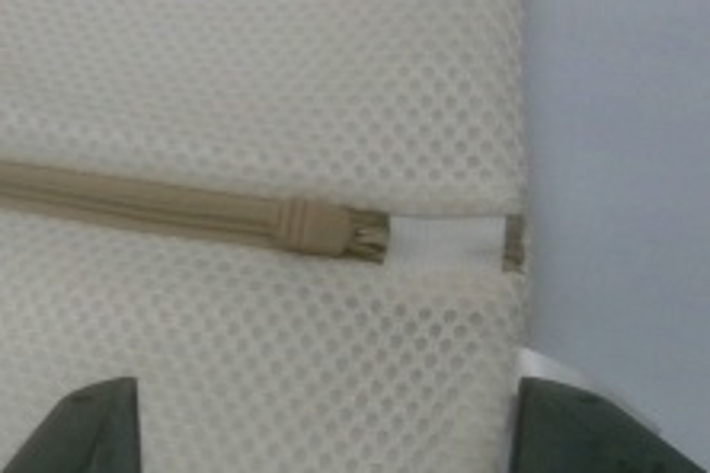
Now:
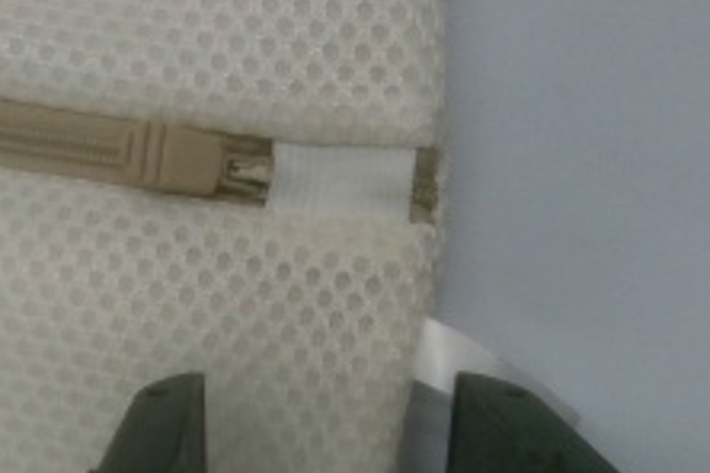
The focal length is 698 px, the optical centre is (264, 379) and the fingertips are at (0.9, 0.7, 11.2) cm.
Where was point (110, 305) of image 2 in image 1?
[259, 336]
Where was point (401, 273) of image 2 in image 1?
[498, 309]
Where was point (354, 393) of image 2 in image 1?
[463, 402]
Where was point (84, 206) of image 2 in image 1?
[241, 261]
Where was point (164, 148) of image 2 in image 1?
[305, 219]
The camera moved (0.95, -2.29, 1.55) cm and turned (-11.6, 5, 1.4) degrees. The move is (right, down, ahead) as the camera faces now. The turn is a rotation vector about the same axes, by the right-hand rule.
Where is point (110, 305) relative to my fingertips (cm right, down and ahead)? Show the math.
Same point in image 1: (259, 336)
Lens distortion: small
With the camera's turn undone = (259, 336) rotated by (11.6, -5, -1.4) degrees = (194, 191)
Disparity in y = 191 − 305 = -114 px
Pixels from centre = 191 − 379 = -188 px
Depth = (focal length × move down − pixels from centre × move ahead) / disparity = (698 × (-2.29) − (-188) × 1.55) / (-114) = (-1598.42 − (-291.4)) / (-114) = -1307.02 / (-114) = 11.5 cm
Right of the camera = (x − centre x) × depth / focal length = (110 − 264) × 11.5 / 698 = -2.5 cm
Down from the camera = (y − centre y) × depth / focal length = (305 − 379) × 11.5 / 698 = -1.2 cm
Offset = (right, down, depth) − fingertips = (-2.5, -1.2, 11.5) − (0.9, 0.7, 11.2) = (-3.4, -1.9, 0.3) cm
Would the fingertips close on that exact spot? maybe
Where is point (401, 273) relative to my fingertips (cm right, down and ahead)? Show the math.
Same point in image 1: (498, 309)
Lens distortion: small
With the camera's turn undone = (498, 309) rotated by (11.6, -5, -1.4) degrees = (437, 160)
Disparity in y = 160 − 273 = -113 px
Pixels from centre = 160 − 379 = -219 px
Depth = (focal length × move down − pixels from centre × move ahead) / disparity = (698 × (-2.29) − (-219) × 1.55) / (-113) = (-1598.42 − (-339.45)) / (-113) = -1258.97 / (-113) = 11.1 cm
Right of the camera = (x − centre x) × depth / focal length = (401 − 264) × 11.1 / 698 = 2.2 cm
Down from the camera = (y − centre y) × depth / focal length = (273 − 379) × 11.1 / 698 = -1.7 cm
Offset = (right, down, depth) − fingertips = (2.2, -1.7, 11.1) − (0.9, 0.7, 11.2) = (1.3, -2.4, -0.1) cm
Would the fingertips close on that exact spot? no
